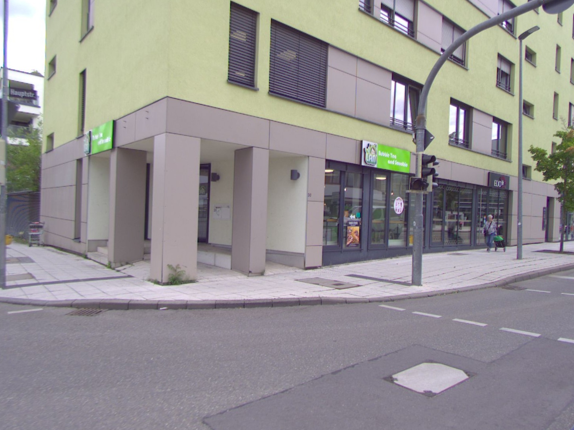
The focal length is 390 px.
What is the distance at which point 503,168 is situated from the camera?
19731 millimetres

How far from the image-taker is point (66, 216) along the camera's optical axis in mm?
15096

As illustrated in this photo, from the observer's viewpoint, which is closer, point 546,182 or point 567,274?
point 567,274

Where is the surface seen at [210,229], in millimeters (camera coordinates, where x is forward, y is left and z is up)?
(13510, 2633, -487)

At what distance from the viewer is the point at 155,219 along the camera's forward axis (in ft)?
29.1

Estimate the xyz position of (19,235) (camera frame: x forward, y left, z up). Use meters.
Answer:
(23.94, 16.42, -1.22)

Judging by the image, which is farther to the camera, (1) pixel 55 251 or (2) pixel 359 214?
(1) pixel 55 251

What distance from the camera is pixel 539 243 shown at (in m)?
22.1

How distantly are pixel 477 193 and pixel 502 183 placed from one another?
213cm

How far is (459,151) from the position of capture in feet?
55.2

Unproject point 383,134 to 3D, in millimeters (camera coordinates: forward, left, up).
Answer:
(13507, -3287, 2626)

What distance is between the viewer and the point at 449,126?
1946 cm

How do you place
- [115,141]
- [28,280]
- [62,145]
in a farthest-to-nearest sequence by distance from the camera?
[62,145]
[115,141]
[28,280]

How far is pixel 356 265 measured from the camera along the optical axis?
39.4 ft

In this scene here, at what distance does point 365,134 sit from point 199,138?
603 cm

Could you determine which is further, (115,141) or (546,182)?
(546,182)

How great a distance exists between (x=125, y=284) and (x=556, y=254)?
53.0ft

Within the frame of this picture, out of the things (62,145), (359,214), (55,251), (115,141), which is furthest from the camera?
(62,145)

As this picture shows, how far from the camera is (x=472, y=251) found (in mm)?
16456

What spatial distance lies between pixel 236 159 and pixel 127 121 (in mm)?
2994

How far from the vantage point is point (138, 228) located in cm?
1134

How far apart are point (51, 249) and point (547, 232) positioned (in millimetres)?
26324

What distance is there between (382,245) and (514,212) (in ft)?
36.5
